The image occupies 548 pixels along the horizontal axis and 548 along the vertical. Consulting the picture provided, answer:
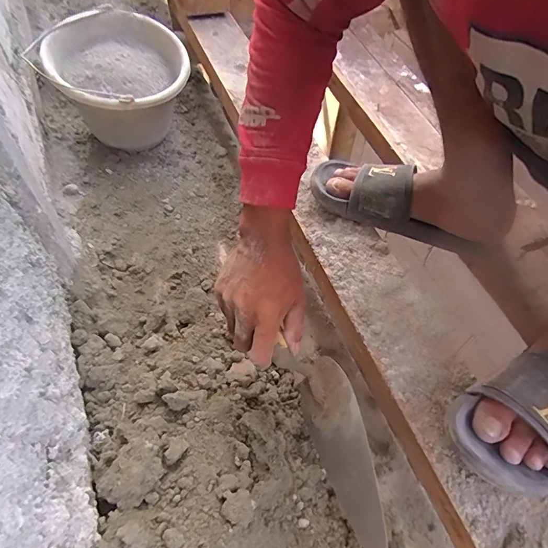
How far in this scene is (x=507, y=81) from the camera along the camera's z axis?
0.213 meters

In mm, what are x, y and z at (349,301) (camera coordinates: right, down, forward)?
(91, 35, 479)

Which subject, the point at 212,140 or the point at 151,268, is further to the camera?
the point at 212,140

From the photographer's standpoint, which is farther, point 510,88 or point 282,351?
point 282,351

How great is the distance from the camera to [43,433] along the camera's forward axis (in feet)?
1.039

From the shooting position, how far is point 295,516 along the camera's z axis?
42.5cm

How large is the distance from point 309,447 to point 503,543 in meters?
0.222

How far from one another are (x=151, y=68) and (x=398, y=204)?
1.776 feet

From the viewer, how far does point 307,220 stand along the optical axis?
21.73 inches

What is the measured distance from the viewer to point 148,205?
739 millimetres

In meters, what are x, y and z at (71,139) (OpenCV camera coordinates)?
(-0.399, -0.264, 0.801)

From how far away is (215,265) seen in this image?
0.692 meters

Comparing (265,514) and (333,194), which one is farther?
(333,194)

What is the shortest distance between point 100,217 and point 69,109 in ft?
1.060

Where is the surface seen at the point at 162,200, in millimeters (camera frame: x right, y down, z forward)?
(-209, -136, 753)

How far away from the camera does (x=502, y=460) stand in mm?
356

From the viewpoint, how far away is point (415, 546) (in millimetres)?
475

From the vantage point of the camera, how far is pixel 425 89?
757 millimetres

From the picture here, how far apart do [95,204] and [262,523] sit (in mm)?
578

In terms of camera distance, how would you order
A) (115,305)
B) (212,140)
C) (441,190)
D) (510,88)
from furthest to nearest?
(212,140) > (115,305) > (441,190) > (510,88)

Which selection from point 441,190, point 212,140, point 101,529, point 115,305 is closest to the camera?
point 101,529

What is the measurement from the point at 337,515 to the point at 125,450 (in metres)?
0.260

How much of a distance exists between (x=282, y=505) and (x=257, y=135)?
0.393 m
